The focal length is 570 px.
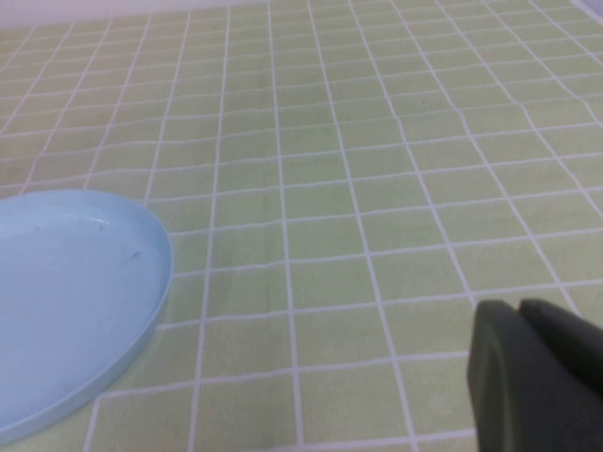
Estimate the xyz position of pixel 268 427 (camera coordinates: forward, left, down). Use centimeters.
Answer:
(27.0, 1.5, 8.9)

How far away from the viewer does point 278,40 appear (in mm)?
629

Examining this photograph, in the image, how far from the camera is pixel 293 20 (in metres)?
0.67

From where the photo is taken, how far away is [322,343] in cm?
30.5

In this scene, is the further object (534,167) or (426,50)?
(426,50)

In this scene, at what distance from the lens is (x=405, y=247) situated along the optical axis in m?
0.36

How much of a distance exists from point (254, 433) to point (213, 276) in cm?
11.2

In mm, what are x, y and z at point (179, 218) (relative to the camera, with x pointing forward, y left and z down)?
(398, 84, -14)

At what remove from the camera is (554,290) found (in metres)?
0.32

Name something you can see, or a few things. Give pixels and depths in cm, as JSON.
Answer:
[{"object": "blue plate", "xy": [66, 293], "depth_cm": 34.6}]

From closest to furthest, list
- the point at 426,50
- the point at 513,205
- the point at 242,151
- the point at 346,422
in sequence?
1. the point at 346,422
2. the point at 513,205
3. the point at 242,151
4. the point at 426,50

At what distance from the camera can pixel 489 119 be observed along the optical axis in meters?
0.47

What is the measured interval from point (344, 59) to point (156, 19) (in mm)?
278

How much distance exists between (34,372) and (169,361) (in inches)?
2.76

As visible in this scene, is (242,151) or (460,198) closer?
(460,198)

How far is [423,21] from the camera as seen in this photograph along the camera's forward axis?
2.088 feet

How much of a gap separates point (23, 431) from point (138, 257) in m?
0.13

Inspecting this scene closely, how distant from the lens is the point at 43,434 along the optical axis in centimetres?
27.6
